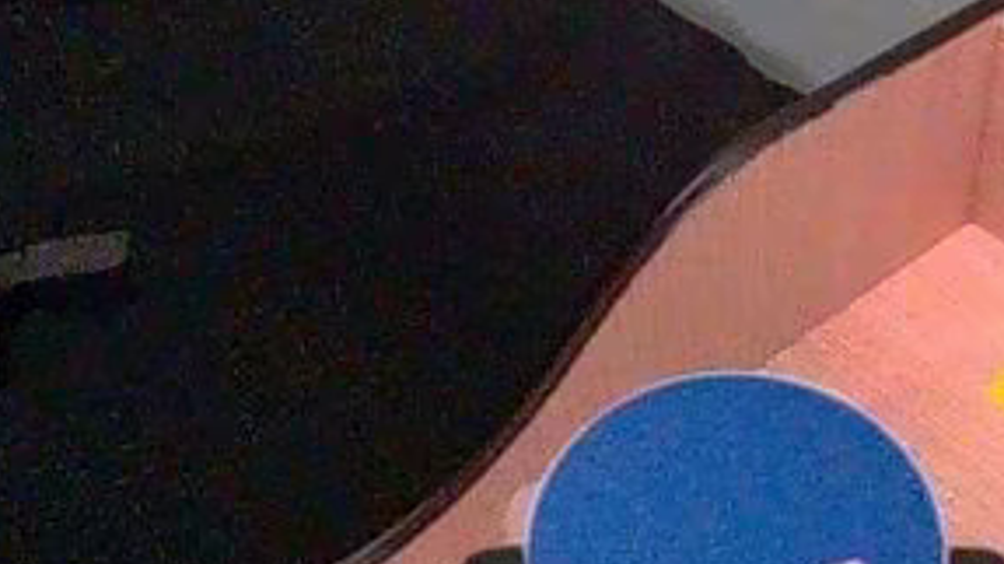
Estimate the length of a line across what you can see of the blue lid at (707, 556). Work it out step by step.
True span ~ 4.4 cm
Edge pixels: (526, 556), (942, 556)
Span in the image = 942 - 526 = 416 px
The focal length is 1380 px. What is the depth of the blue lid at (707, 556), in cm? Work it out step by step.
Distance from the camera = focal length * true span / span in the image = 1380 * 4.4 / 416 = 14.6 cm
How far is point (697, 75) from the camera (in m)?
0.493
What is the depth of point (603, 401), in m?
0.242
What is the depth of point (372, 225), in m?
0.438
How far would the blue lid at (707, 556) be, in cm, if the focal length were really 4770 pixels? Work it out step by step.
Distance from the camera = focal length * true span / span in the image = 4770 * 4.4 / 416 = 50.5 cm
